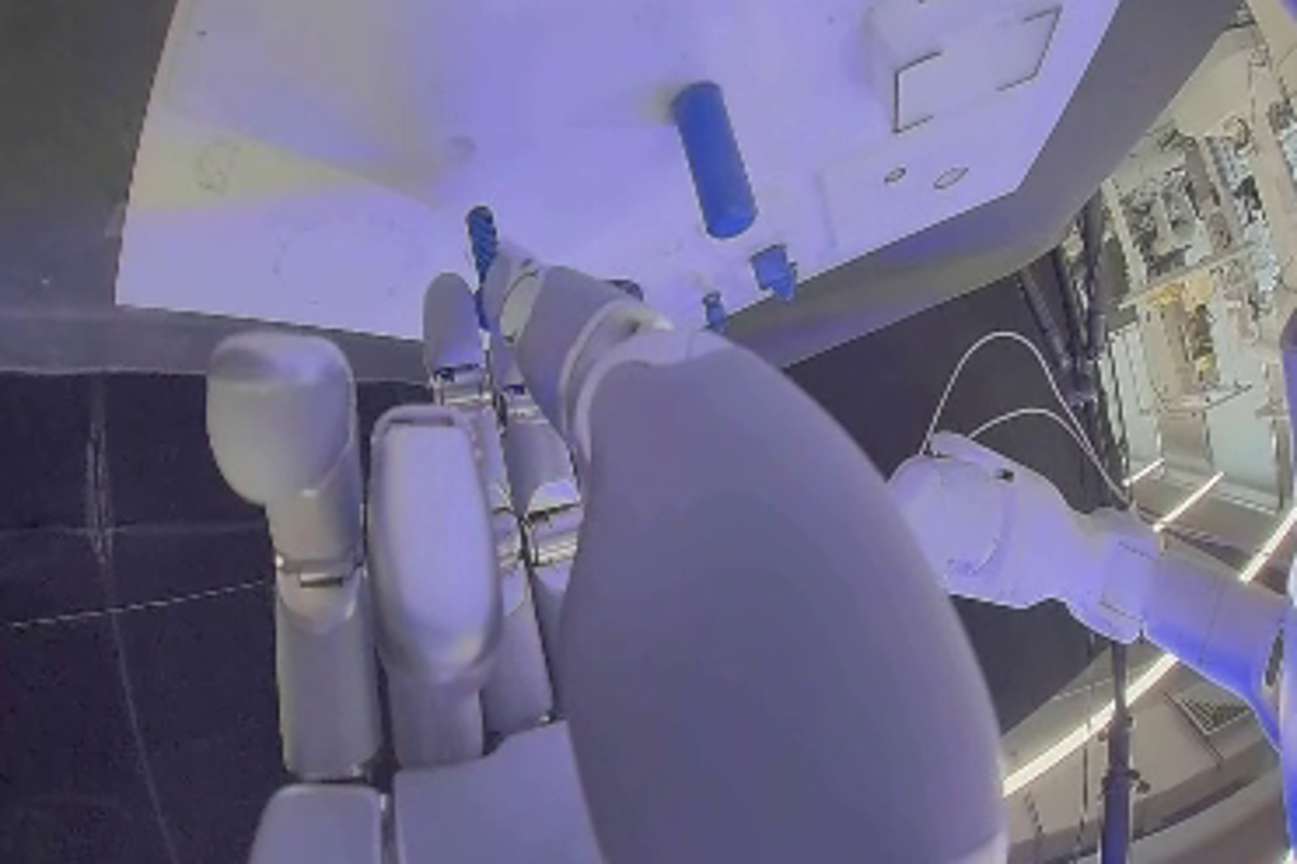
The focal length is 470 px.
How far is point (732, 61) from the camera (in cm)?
13.9
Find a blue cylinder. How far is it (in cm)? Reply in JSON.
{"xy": [704, 120], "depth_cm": 13.3}
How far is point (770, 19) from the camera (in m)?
0.124
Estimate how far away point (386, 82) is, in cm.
10.6
